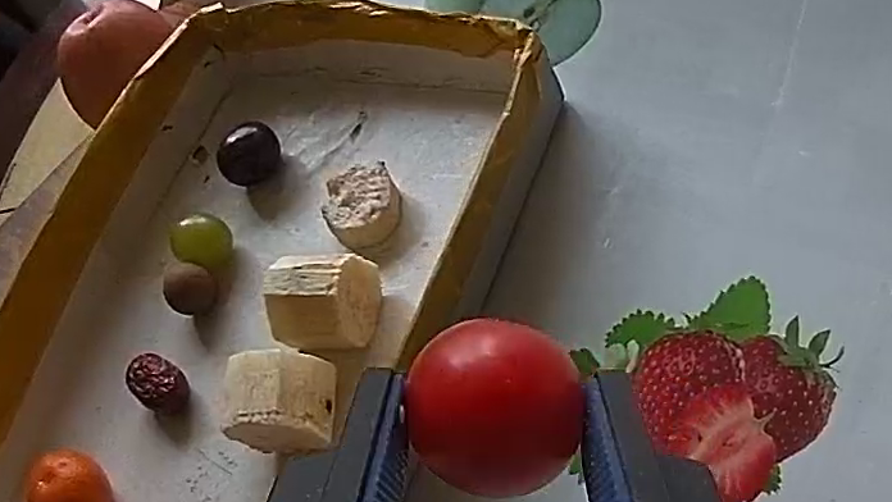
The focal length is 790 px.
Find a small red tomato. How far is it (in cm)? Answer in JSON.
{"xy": [492, 396], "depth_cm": 11.2}
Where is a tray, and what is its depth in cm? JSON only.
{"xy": [456, 101], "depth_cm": 32.2}
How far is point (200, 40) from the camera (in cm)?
35.7
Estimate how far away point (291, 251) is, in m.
0.311
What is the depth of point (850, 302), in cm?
22.3
